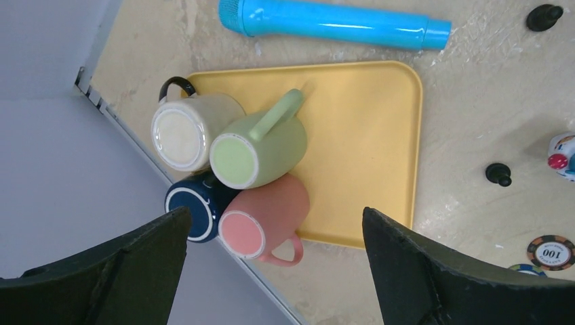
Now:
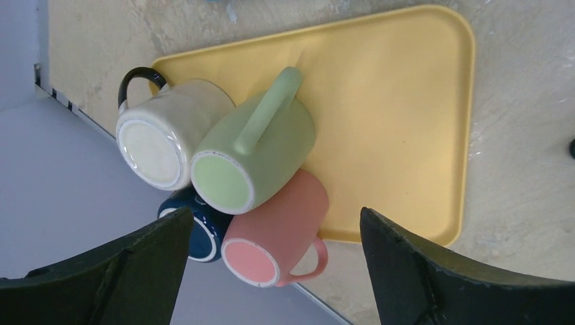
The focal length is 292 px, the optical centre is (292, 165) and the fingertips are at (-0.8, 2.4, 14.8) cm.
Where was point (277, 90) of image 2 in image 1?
[284, 101]
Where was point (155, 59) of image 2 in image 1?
[191, 73]
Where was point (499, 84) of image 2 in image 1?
[439, 120]
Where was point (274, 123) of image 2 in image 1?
[278, 127]
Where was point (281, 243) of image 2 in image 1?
[270, 220]
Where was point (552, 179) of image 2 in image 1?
[476, 196]
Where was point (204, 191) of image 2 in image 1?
[218, 167]
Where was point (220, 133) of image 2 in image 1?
[237, 126]
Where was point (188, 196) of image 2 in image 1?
[198, 180]
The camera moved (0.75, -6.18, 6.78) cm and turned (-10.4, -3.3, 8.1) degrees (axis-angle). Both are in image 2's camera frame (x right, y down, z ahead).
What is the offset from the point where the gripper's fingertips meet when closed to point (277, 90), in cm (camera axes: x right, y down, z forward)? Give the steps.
In image 1: (284, 101)
Lens distortion: small
Without the rotation = (284, 101) rotated by (10.4, 3.3, -8.1) degrees = (287, 43)
Disparity in y = 43 - 90 = -47 px
Pixels from centre = 43 - 165 = -122 px
Depth = (focal length · move down - pixels from centre · move ahead) / disparity = (292 · (-6.18) - (-122) · 6.78) / (-47) = (-1804.56 - (-827.16)) / (-47) = -977.4 / (-47) = 20.8 cm
Right of the camera = (x - centre x) · depth / focal length = (277 - 292) · 20.8 / 292 = -1.1 cm
Down from the camera = (y - centre y) · depth / focal length = (90 - 165) · 20.8 / 292 = -5.3 cm
From the fingertips = (right, down, depth) - fingertips = (-1.1, -5.3, 20.8) - (-0.8, 2.4, 14.8) = (-0.3, -7.7, 6.0) cm
Would closing now pinch that exact spot? no
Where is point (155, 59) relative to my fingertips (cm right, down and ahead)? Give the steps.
In image 1: (191, 73)
Lens distortion: small
Without the rotation = (191, 73) rotated by (10.4, 3.3, -8.1) degrees = (187, 29)
Disparity in x = 187 - 155 = 32 px
Pixels from centre = 187 - 292 = -105 px
Depth = (focal length · move right - pixels from centre · move ahead) / disparity = (292 · 0.75 - (-105) · 6.78) / 32 = (219 - (-711.9)) / 32 = 930.9 / 32 = 29.1 cm
Right of the camera = (x - centre x) · depth / focal length = (155 - 292) · 29.1 / 292 = -13.7 cm
Down from the camera = (y - centre y) · depth / focal length = (59 - 165) · 29.1 / 292 = -10.6 cm
From the fingertips = (right, down, depth) - fingertips = (-13.7, -10.6, 29.1) - (-0.8, 2.4, 14.8) = (-12.9, -13.0, 14.3) cm
Would closing now pinch that exact spot? no
